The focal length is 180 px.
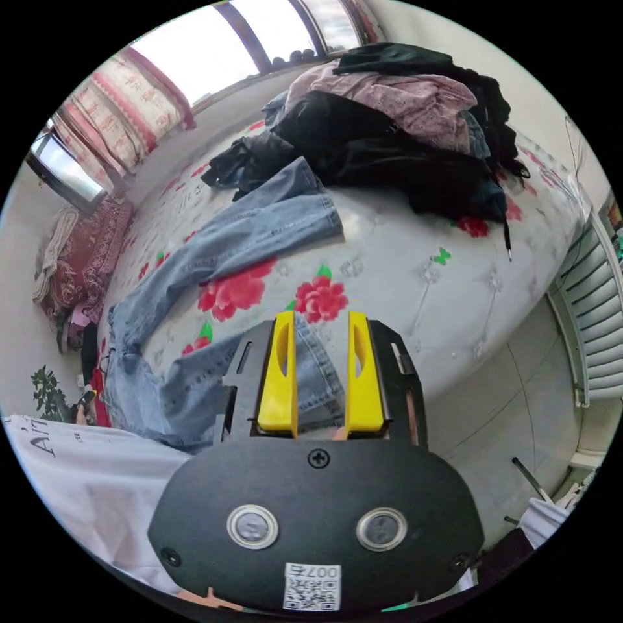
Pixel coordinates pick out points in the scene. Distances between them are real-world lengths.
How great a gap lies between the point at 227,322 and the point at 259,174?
0.418 meters

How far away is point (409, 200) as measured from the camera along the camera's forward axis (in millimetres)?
252

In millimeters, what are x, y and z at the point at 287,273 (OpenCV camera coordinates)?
(-41, -75, 294)

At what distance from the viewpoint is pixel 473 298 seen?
199 millimetres

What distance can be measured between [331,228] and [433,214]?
19.4cm

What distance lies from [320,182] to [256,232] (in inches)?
7.17

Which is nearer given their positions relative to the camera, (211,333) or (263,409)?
(263,409)

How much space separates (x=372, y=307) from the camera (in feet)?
0.785

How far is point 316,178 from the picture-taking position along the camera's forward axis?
33.0 centimetres

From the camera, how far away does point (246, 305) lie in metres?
0.300

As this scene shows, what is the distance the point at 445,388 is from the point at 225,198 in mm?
701

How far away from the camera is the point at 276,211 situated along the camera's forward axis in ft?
1.088

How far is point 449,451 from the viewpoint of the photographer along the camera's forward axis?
6.12 inches

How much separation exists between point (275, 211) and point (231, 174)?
31.9 cm

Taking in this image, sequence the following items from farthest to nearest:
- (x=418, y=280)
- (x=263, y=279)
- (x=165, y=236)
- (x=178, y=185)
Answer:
1. (x=178, y=185)
2. (x=165, y=236)
3. (x=263, y=279)
4. (x=418, y=280)

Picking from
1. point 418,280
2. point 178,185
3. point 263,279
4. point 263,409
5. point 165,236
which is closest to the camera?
point 263,409

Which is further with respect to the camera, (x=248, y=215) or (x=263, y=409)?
(x=248, y=215)

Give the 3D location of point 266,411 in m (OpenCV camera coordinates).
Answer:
(-0.018, 0.036, 0.064)

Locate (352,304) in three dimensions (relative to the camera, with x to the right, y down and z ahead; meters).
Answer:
(0.057, -0.020, 0.249)

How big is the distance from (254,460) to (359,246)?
29.5 centimetres

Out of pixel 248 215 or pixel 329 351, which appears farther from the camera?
pixel 248 215

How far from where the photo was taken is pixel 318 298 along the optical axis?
10.45 inches

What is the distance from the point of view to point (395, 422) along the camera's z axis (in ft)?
0.189
